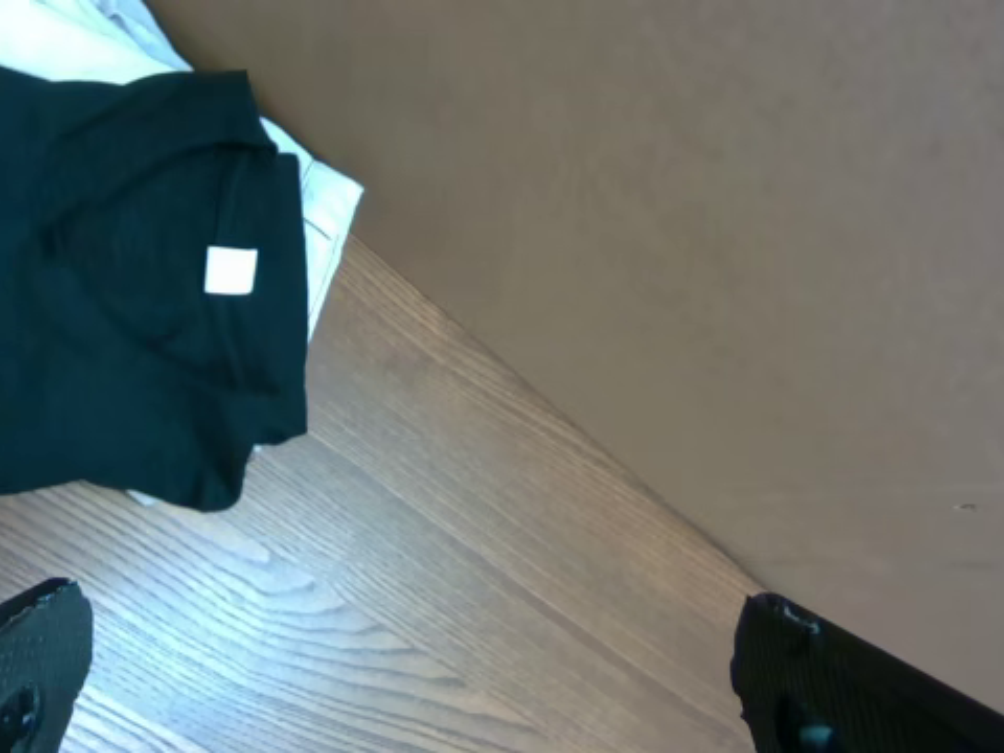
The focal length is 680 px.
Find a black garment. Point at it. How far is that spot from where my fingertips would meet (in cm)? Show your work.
Where the fingertips would meet: pixel (410, 619), depth ≈ 9.5 cm
Black garment: pixel (109, 377), depth ≈ 35.9 cm
Forward = object depth − fingertip depth = 35.9 − 9.5 = 26.4 cm
Right of the fingertips ≈ -16.2 cm
Down from the fingertips ≈ -3.4 cm
Distance = √(forward² + right² + down²) = √(26.4² + (-16.2)² + (-3.4)²) = 31.2 cm
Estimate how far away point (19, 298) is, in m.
0.348
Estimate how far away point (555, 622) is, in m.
0.581
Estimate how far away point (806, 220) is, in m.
0.362
